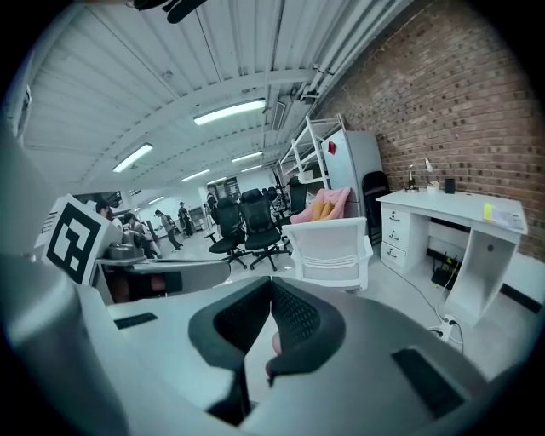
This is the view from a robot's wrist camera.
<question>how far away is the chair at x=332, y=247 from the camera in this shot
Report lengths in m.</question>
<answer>Maybe 0.697 m.</answer>
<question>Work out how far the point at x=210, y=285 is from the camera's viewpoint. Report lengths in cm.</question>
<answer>I'd estimate 11.0 cm.</answer>
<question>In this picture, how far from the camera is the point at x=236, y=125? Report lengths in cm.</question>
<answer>286.6 cm or so.</answer>
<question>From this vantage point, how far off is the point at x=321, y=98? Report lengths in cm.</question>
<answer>191.7 cm or so.</answer>
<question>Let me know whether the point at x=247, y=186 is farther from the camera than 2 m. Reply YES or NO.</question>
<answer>YES</answer>
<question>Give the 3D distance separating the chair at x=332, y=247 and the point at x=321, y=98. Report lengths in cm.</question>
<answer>Best guess: 280.5 cm.</answer>
